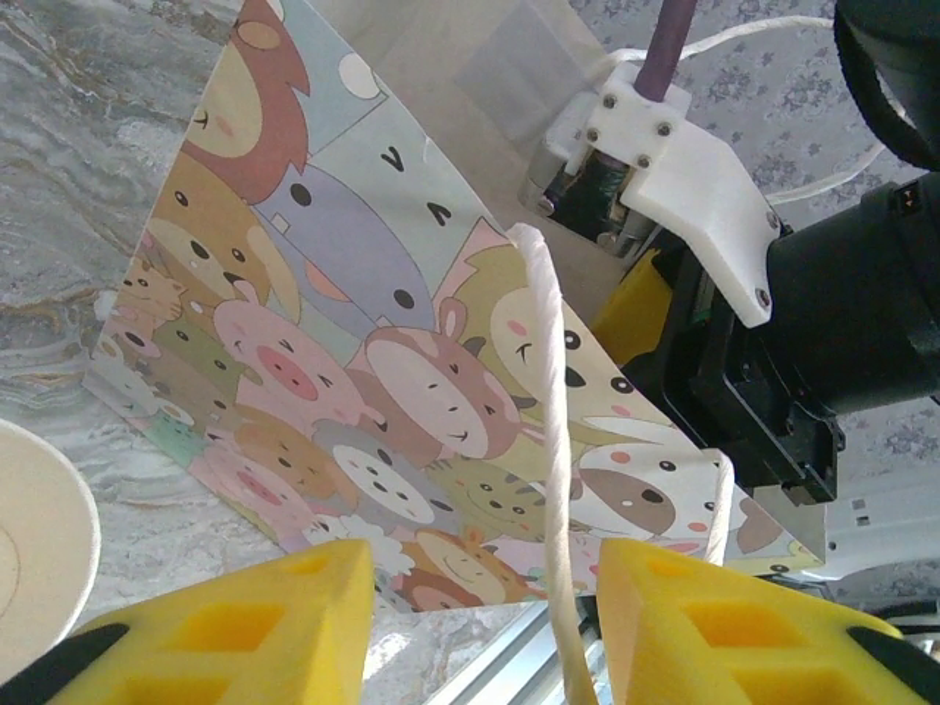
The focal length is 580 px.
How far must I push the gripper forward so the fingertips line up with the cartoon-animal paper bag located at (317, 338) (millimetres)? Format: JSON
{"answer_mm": 100}
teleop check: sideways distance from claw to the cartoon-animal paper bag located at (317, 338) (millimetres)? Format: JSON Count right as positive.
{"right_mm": -54}
